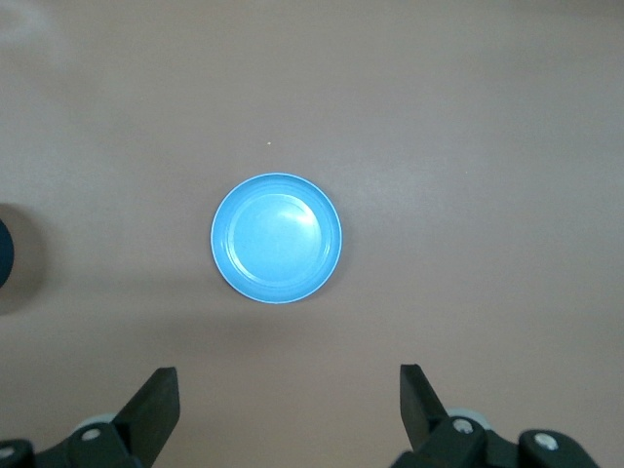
1. how far apart the plate seen at (277, 237) and the spot at pixel (512, 16)
A. 36.3 inches
B. 11.0 inches
C. 6.0 inches
D. 20.0 inches
D
2. how far apart the spot at pixel (535, 350) and the spot at pixel (314, 52)
A. 9.6 inches
B. 23.2 inches
C. 6.2 inches
D. 14.9 inches
B
3. how far apart the spot at pixel (69, 263) and the spot at pixel (383, 62)
A. 23.0 inches
B. 47.9 inches
A
